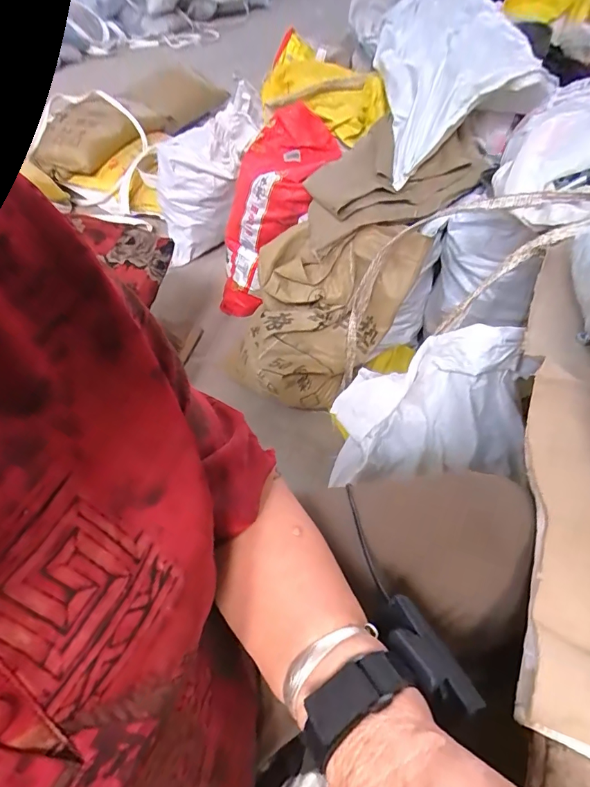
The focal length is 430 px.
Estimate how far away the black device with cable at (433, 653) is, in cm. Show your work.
Edges: (389, 600), (470, 715)
Real span ≈ 8.2 cm
Apparent span = √((470 - 389)² + (715 - 600)²) = 141 px
Distance = focal length · real span / apparent span = 430 · 8.2 / 141 = 25.0 cm
